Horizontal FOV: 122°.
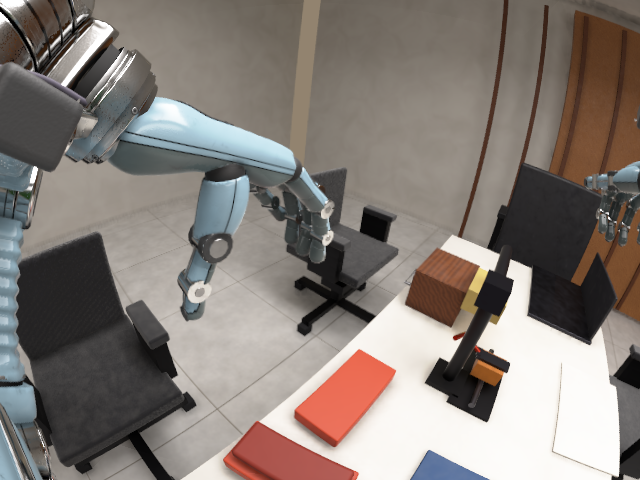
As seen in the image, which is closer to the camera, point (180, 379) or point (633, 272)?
point (180, 379)

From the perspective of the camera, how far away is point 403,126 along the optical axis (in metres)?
3.595

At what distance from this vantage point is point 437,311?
1011 mm

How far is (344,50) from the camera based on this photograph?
3.698 metres

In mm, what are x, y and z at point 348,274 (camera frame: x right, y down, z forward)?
(157, 190, 1646)

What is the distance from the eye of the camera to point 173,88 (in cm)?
296.4

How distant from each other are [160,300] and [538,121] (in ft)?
13.153

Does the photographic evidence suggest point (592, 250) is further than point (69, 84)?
Yes

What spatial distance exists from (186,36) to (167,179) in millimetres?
1804

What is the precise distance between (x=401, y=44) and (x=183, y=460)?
14.570ft

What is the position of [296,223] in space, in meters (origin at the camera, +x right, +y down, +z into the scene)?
(-0.023, -0.016, 0.299)

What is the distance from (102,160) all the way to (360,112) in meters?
4.220

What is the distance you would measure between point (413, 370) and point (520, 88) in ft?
10.810

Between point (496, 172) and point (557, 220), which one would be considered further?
point (496, 172)

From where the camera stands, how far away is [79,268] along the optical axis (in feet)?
2.891

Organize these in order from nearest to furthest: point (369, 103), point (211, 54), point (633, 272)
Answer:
1. point (633, 272)
2. point (211, 54)
3. point (369, 103)

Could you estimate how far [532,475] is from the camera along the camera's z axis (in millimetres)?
467

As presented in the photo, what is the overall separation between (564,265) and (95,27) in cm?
221.4

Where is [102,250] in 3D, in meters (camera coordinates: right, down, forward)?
(-0.833, 0.040, 0.947)

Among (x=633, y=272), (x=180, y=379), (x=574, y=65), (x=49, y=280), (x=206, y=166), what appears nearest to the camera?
(x=206, y=166)

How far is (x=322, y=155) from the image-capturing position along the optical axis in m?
4.564

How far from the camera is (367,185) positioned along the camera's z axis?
423.4 cm

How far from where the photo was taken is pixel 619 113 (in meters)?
1.727
